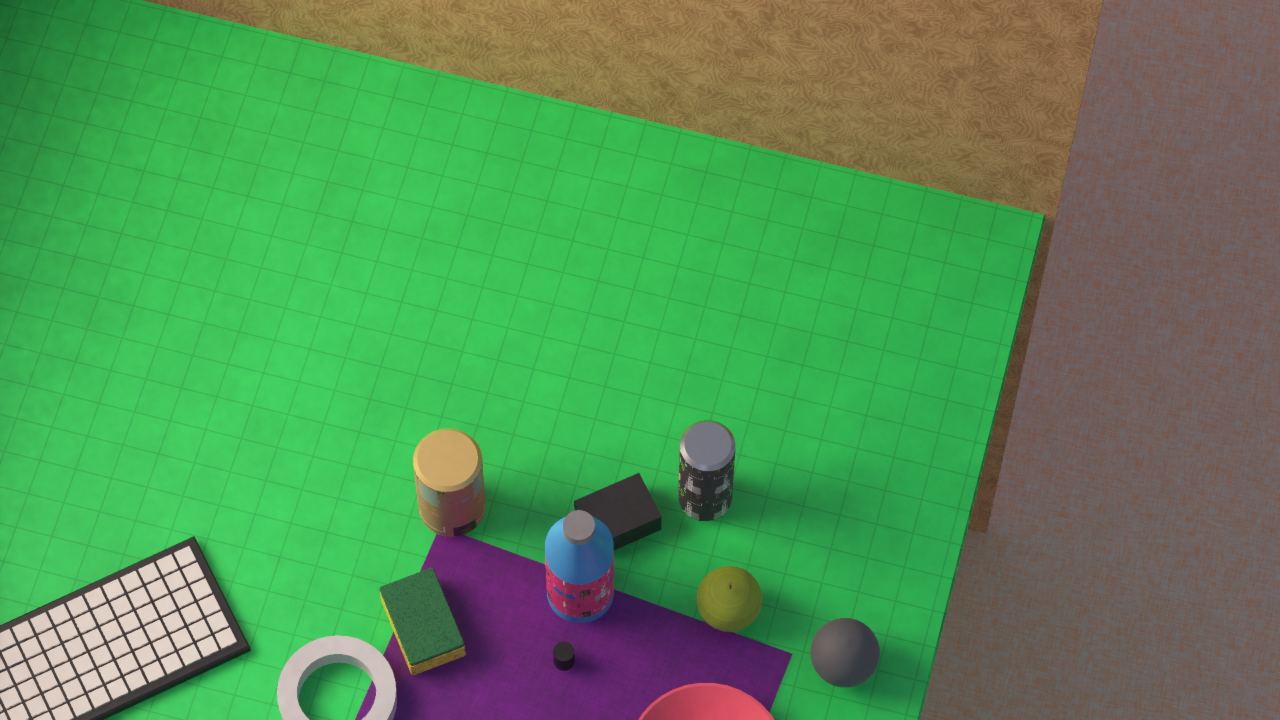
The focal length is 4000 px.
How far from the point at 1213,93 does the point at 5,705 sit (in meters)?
1.960

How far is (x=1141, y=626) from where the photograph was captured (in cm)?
478.3

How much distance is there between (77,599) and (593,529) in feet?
1.718

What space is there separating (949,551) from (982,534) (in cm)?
93.0

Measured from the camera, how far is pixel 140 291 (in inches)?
158.38

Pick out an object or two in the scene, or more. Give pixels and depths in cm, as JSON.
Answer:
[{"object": "ball", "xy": [845, 652], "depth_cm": 379.5}, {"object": "bottle", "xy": [579, 567], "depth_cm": 375.9}]

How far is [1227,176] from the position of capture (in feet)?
16.527

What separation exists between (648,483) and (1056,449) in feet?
3.499

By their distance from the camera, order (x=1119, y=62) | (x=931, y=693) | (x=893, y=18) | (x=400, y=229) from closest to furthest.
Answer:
1. (x=893, y=18)
2. (x=400, y=229)
3. (x=931, y=693)
4. (x=1119, y=62)

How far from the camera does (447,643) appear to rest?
3.831 meters

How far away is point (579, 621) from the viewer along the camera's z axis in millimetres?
3870

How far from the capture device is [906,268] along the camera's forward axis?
4.038 meters

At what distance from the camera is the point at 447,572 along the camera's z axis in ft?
12.781

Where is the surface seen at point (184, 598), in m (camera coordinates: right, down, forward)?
(-0.441, 0.231, 3.866)

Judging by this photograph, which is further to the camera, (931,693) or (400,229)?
(931,693)

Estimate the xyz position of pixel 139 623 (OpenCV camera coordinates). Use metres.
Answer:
(-0.483, 0.254, 3.858)

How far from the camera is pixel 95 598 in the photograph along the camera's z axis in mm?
3866

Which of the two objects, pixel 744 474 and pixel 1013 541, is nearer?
pixel 744 474
